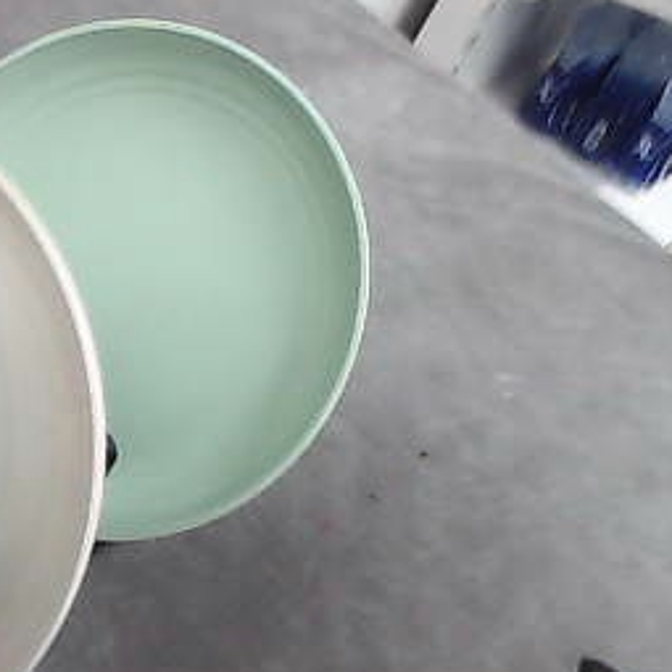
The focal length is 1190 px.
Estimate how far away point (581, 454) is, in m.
0.684
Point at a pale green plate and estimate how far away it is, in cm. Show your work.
Position in the image: (183, 175)
Opposite edges: (102, 25), (273, 482)
Apparent span = sqrt((273 - 102)^2 + (482 - 25)^2) = 488 px
Actual span ≈ 19.7 cm
Depth = focal length * actual span / apparent span = 1190 * 19.7 / 488 = 48.0 cm
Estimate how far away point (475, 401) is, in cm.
67.8
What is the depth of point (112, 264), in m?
0.499
